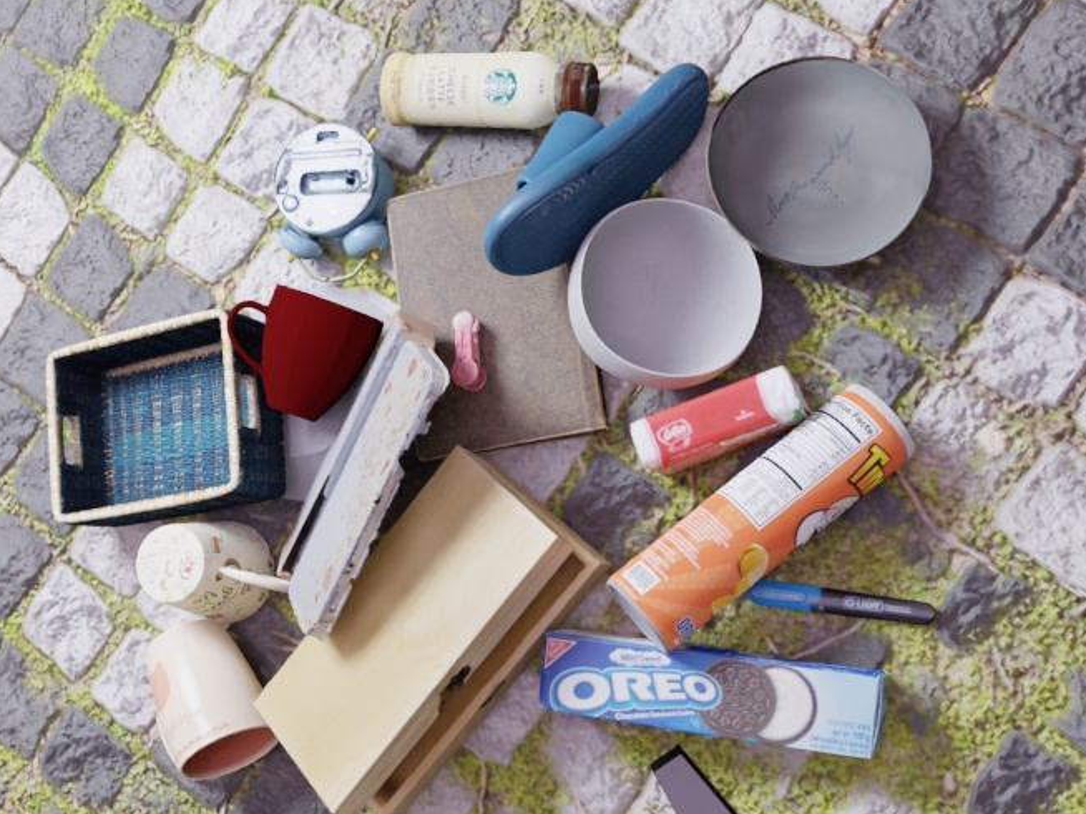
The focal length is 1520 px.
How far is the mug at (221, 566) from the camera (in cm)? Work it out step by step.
Edges: (136, 578), (288, 579)
True span across the view ≈ 11.6 cm
Span in pixels = √((288 − 136)² + (579 − 578)²) = 152 px
Distance = focal length × true span ÷ span in pixels = 1520 × 11.6 ÷ 152 = 116.0 cm
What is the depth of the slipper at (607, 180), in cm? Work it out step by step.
Edges: (694, 64), (492, 267)
True span across the view ≈ 20.2 cm
Span in pixels = √((694 − 492)² + (267 − 64)²) = 286 px
Distance = focal length × true span ÷ span in pixels = 1520 × 20.2 ÷ 286 = 107.4 cm
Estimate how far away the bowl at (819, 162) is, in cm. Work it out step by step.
Edges: (706, 162), (932, 162)
True span across the view ≈ 15.6 cm
Span in pixels = 932 − 706 = 226 px
Distance = focal length × true span ÷ span in pixels = 1520 × 15.6 ÷ 226 = 104.9 cm
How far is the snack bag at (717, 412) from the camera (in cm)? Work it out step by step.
Edges: (637, 454), (801, 390)
True span across the view ≈ 12.1 cm
Span in pixels = √((801 − 637)² + (454 − 390)²) = 176 px
Distance = focal length × true span ÷ span in pixels = 1520 × 12.1 ÷ 176 = 104.5 cm
